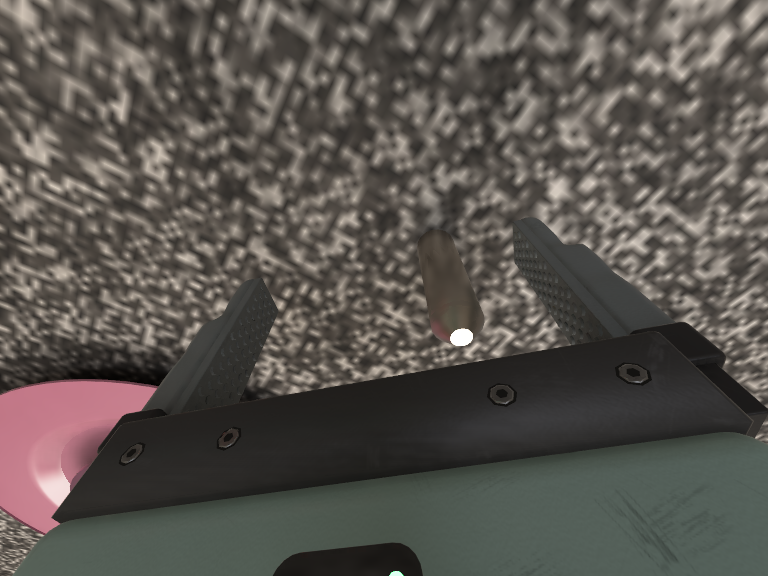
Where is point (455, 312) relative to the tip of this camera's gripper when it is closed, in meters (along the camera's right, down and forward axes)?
(0.024, 0.017, -0.032)

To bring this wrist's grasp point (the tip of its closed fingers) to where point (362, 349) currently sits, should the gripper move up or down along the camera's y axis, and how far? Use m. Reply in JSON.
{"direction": "down", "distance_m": 0.049}

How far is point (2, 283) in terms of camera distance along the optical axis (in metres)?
0.197

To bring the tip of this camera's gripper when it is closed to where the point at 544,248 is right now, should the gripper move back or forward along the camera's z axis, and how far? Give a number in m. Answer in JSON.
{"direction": "back", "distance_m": 0.036}

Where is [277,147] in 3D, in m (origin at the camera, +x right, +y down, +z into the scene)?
(-0.049, -0.065, 0.157)

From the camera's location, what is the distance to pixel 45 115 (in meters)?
0.151

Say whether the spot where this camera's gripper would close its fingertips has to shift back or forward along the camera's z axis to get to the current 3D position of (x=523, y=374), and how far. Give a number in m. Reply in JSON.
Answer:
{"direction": "back", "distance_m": 0.093}

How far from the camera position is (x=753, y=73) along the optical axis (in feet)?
0.463

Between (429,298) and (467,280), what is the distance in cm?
1.8

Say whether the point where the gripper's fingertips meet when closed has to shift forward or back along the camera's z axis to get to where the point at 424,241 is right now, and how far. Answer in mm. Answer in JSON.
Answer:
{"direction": "forward", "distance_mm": 20}

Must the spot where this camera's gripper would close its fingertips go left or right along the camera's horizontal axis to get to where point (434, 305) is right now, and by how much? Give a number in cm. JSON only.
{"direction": "right", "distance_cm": 1.8}

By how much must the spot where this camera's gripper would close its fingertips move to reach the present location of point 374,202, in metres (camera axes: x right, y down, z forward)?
(-0.006, -0.035, 0.018)

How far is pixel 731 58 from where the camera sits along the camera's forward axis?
13.8 centimetres

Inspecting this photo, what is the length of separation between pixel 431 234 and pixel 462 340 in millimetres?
71

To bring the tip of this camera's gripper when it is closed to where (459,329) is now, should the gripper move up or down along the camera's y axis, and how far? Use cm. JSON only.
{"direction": "down", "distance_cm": 2.3}

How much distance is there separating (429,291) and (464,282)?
14 mm

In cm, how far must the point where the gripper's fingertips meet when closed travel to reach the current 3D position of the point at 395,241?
3.4

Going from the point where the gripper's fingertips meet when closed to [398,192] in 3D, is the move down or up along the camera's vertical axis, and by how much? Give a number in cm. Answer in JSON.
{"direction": "up", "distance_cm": 3.9}

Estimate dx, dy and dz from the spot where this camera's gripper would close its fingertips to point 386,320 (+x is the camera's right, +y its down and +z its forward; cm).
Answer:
(0.1, 2.8, 5.8)

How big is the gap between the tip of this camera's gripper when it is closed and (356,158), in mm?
55
